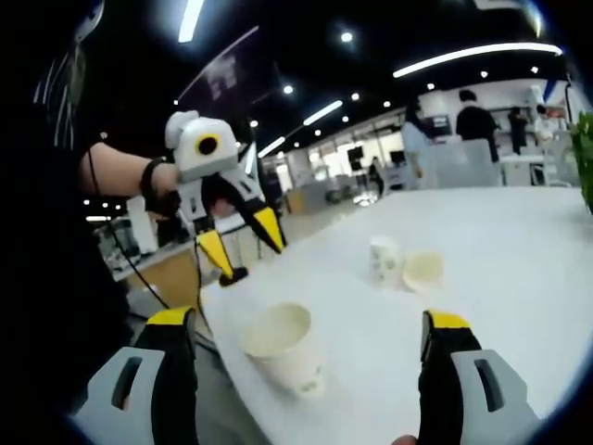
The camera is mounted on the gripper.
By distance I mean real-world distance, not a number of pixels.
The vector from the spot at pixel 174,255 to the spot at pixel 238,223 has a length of 1377 millimetres.
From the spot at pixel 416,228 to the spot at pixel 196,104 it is 1010 millimetres.
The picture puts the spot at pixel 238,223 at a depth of 646 millimetres.
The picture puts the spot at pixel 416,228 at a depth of 534 millimetres.
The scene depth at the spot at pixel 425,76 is 2752 millimetres.
